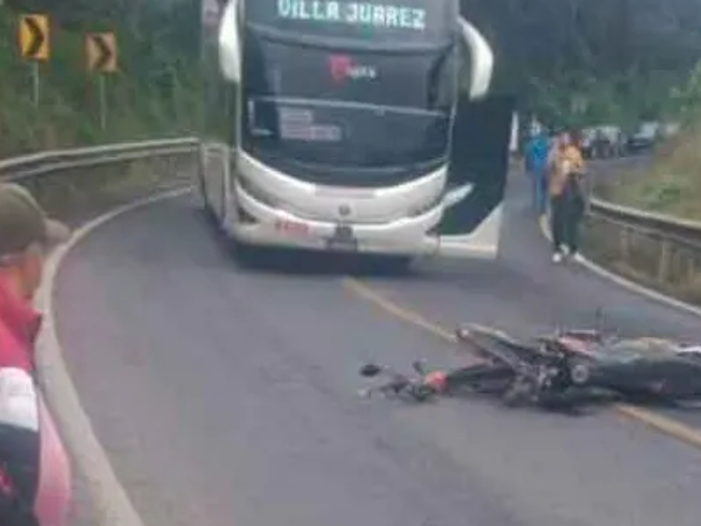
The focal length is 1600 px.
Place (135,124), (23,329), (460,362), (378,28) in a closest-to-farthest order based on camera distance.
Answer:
(23,329), (460,362), (378,28), (135,124)

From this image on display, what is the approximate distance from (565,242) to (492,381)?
335 inches

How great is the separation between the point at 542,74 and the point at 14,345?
13.4 m

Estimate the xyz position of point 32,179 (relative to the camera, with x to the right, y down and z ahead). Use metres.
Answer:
(-3.86, -1.02, 19.53)

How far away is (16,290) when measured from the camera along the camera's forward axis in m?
3.37

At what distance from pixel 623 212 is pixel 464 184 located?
283 centimetres

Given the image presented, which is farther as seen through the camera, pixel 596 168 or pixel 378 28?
pixel 596 168

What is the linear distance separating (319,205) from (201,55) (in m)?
4.46

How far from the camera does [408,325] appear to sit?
12270 mm

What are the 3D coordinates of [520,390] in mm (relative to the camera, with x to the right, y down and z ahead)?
(960, 722, 9030)

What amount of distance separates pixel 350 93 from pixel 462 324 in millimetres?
3550

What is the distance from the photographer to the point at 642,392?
29.8ft

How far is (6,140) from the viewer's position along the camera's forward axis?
64.6 feet

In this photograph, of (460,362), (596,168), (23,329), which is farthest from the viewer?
(596,168)

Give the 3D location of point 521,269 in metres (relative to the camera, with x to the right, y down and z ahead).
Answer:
(1.83, 0.07, 17.02)

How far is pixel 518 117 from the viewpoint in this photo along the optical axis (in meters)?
16.7

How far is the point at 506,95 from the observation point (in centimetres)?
1625

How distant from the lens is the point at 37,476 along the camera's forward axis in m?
3.35

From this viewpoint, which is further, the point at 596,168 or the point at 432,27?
the point at 596,168

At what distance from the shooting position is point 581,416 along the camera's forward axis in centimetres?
875

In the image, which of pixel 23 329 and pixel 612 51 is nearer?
pixel 23 329

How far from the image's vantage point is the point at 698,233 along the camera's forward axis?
49.4ft

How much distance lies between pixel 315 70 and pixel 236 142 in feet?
3.48
